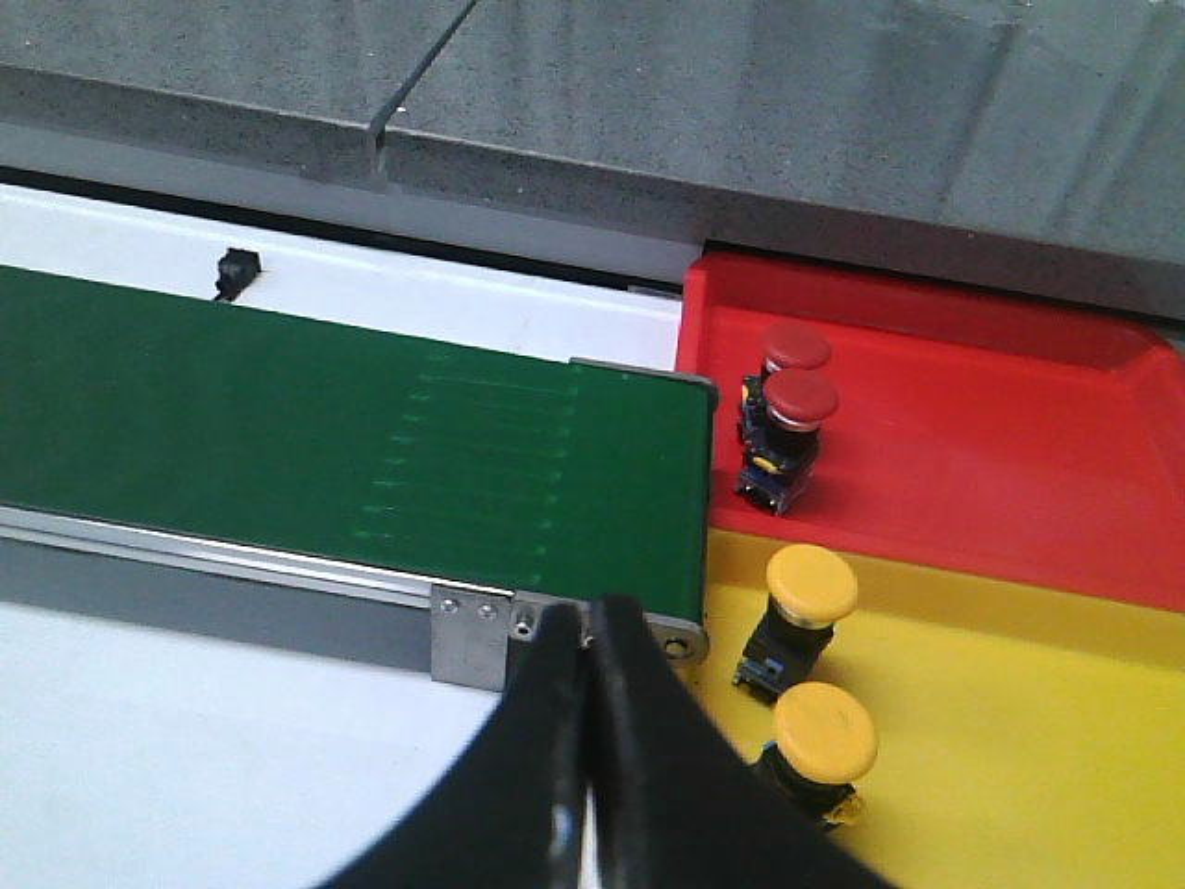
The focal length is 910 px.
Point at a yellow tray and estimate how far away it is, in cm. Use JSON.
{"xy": [1026, 704], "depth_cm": 43.0}
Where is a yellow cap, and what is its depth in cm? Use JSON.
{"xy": [824, 732], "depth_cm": 32.9}
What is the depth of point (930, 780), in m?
0.397
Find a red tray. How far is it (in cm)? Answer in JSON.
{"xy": [1006, 434], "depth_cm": 57.2}
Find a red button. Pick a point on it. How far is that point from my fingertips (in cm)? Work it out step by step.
Where the fingertips would meet: pixel (609, 673), depth ~ 11.7 cm
Red button: pixel (791, 343), depth ~ 49.4 cm
Ahead = object depth - fingertip depth = 49.4 - 11.7 = 37.7 cm
Right of the fingertips ~ 10.8 cm
Down from the fingertips ~ -7.5 cm
Straight-line distance = sqrt(ahead**2 + right**2 + down**2) = sqrt(37.7**2 + 10.8**2 + (-7.5)**2) = 39.9 cm
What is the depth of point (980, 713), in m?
0.424
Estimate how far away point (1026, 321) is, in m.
0.614
